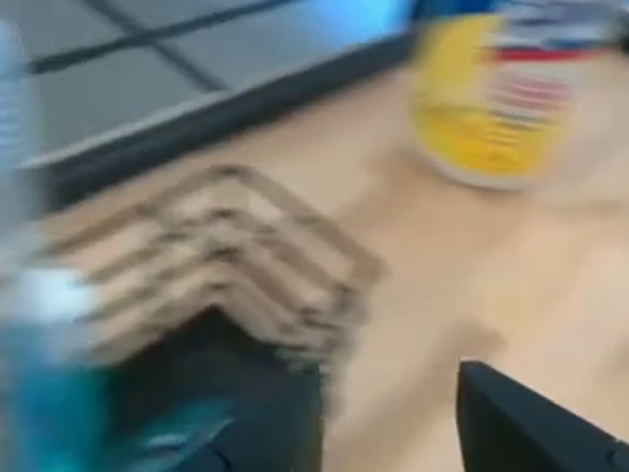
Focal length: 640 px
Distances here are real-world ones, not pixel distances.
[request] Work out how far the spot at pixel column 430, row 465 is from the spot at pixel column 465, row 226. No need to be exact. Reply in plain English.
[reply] Straight line: 172 millimetres.
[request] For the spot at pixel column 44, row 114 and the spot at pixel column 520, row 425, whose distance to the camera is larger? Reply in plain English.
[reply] Looks like the spot at pixel column 44, row 114.
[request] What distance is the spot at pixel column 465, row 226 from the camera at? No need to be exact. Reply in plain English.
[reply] 402 millimetres, roughly.
